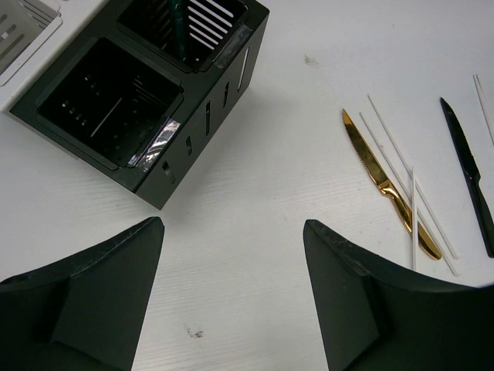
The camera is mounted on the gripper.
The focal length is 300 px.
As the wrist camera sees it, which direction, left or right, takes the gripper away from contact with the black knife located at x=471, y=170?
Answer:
Left
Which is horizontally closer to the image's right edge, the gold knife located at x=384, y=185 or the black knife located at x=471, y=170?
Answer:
The black knife
